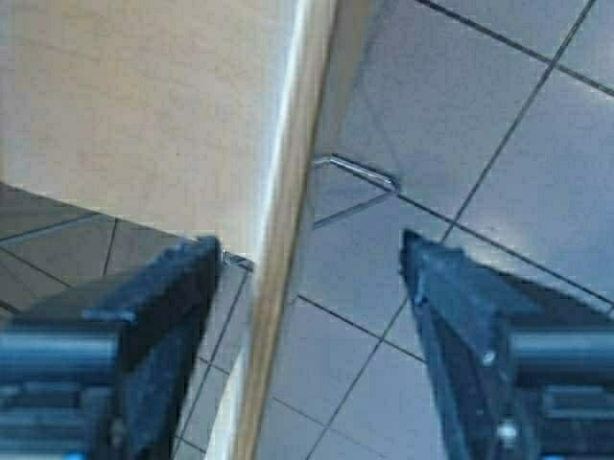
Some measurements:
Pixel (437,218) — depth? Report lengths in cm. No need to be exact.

103cm

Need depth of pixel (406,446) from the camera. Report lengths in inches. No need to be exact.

50in

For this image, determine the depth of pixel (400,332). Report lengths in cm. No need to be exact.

115cm

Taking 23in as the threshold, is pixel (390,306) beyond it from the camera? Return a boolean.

True

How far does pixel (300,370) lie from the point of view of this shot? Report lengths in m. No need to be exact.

1.26m

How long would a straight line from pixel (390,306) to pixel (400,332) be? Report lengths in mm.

61mm

